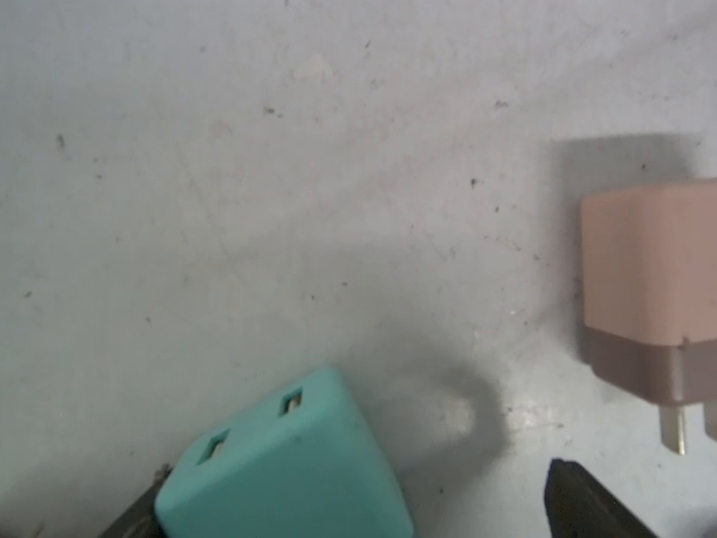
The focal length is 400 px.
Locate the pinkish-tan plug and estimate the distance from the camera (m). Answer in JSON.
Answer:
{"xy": [690, 274], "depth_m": 0.084}

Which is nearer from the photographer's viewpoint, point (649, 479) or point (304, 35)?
point (304, 35)

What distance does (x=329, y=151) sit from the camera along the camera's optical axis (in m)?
0.09

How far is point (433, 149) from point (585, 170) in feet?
0.13

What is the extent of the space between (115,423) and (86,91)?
2.69 inches

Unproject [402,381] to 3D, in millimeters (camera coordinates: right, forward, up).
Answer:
(11, 101, -26)

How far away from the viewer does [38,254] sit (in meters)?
0.09

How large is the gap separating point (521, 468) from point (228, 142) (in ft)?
0.35

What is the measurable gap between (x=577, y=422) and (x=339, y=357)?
0.07 m

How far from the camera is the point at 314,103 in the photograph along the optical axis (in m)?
0.09

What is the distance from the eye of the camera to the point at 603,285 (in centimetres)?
9.6

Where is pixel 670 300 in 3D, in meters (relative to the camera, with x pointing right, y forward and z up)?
(0.065, 0.084, -0.006)

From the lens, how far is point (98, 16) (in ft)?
0.27

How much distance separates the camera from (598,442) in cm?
11.1

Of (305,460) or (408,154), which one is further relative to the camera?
(408,154)

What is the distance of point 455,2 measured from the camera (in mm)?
90

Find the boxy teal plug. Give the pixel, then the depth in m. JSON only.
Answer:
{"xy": [290, 506], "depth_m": 0.072}

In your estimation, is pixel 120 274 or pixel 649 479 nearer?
pixel 120 274

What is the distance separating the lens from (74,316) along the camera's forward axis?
0.09 meters
